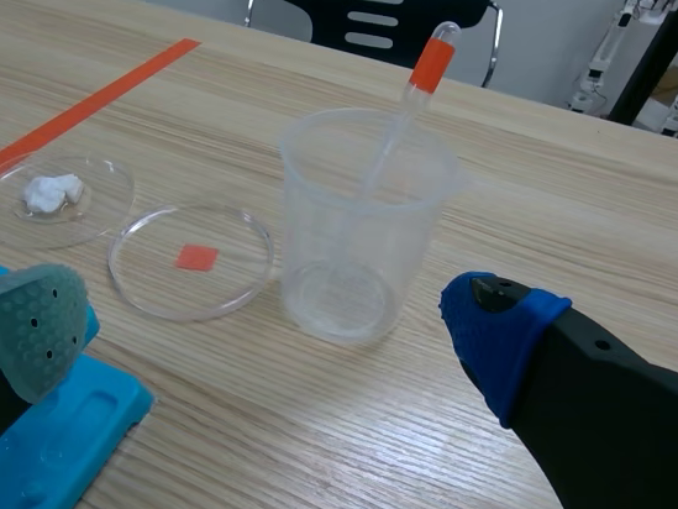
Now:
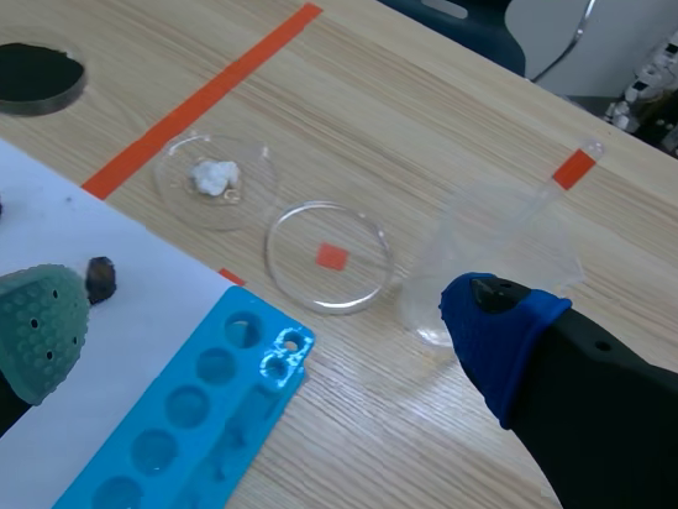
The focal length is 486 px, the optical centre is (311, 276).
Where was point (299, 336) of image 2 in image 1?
hidden
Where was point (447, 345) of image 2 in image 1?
[354, 337]
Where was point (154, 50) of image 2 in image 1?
[4, 92]
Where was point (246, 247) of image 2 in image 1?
[85, 262]
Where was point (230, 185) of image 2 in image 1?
[68, 199]
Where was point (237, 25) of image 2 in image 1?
[102, 63]
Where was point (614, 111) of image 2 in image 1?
hidden
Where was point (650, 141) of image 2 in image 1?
hidden
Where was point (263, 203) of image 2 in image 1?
[112, 214]
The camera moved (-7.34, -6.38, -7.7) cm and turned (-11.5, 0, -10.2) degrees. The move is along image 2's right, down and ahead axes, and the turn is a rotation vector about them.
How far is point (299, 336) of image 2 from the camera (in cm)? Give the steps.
Match in image 1: hidden, so can't triangulate
Depth by eye ~ 23.4 cm
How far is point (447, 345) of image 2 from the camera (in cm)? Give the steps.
Match in image 1: (354, 337)
Lens distortion: small
Corrected for the turn = (354, 337) rotated by (11.5, 0, 10.2) degrees = (351, 246)
Parallax in y = 246 - 345 = -99 px
Pixels from centre = 246 - 276 = -30 px
Depth = (focal length * move down - pixels from centre * move ahead) / parallax = (486 * (-6.38) - (-30) * (-7.7)) / (-99) = (-3100.68 - 231) / (-99) = -3331.68 / (-99) = 33.7 cm
